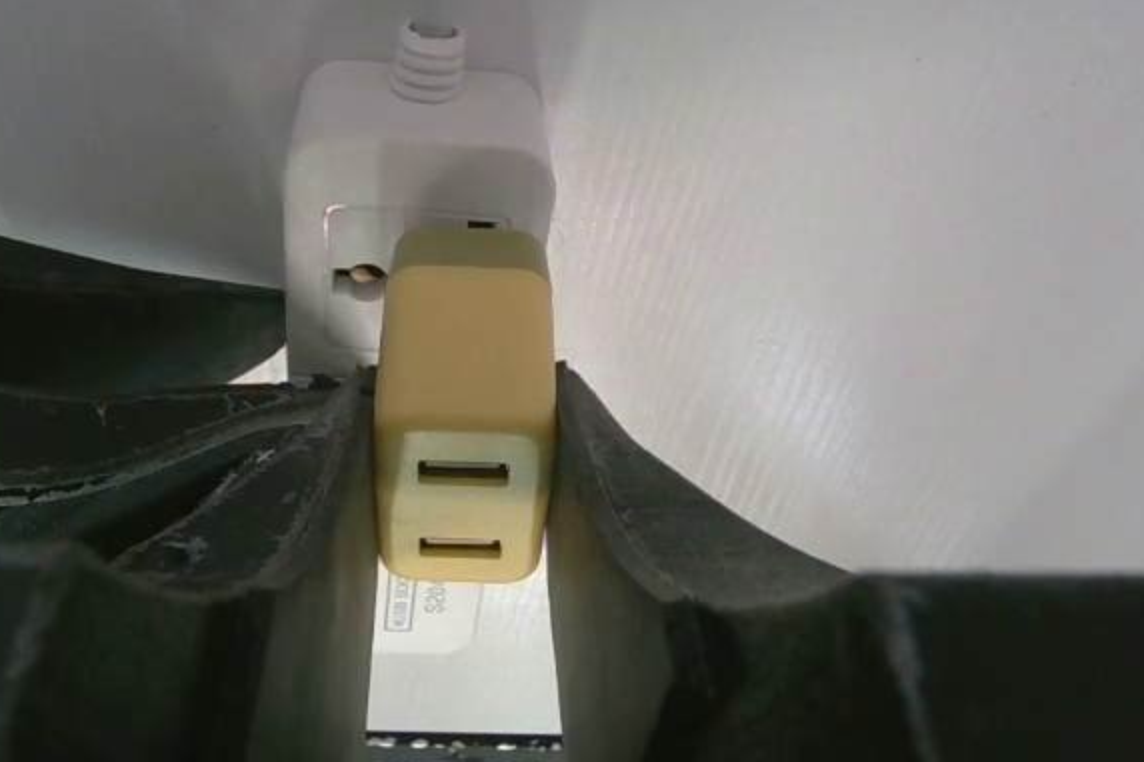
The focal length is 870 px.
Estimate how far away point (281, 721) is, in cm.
6.2
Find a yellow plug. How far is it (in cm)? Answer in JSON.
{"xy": [465, 393], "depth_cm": 12.0}
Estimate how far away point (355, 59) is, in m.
0.169
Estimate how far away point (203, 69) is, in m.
0.169
